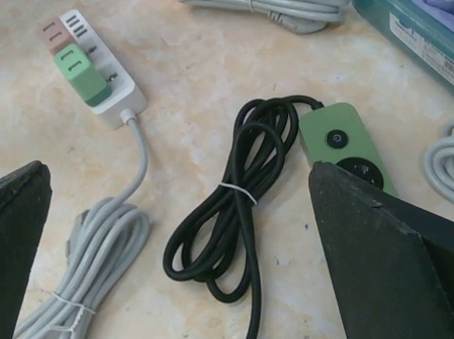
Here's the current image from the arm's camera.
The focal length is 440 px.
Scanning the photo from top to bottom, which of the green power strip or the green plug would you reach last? the green power strip
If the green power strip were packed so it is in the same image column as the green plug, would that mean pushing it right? no
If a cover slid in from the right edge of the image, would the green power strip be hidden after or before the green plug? before
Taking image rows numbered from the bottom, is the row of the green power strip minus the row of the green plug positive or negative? negative
